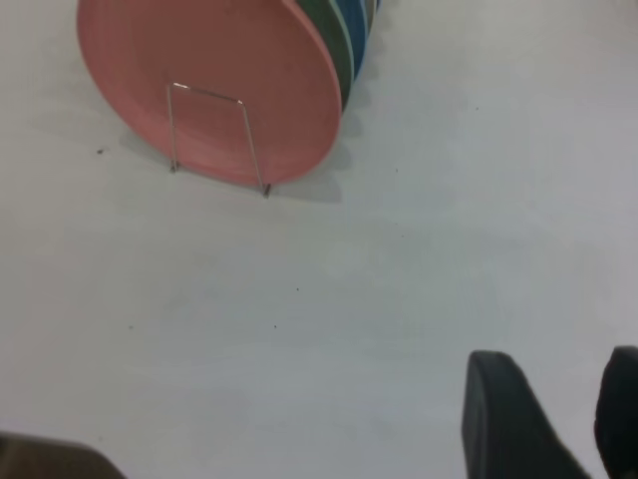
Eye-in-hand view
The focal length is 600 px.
Operator: Need to know the nearer one: the point at [578, 144] or the point at [442, 346].
Robot: point at [442, 346]
Operator: Could you tell me how far apart the plate rack at pixel [205, 92] and the point at [567, 50] really are in centimeters?
Robot: 39.0
Operator: Please tell me the depth of the plate rack at pixel [205, 92] as seen from the camera. Answer in centimeters.
Robot: 46.1
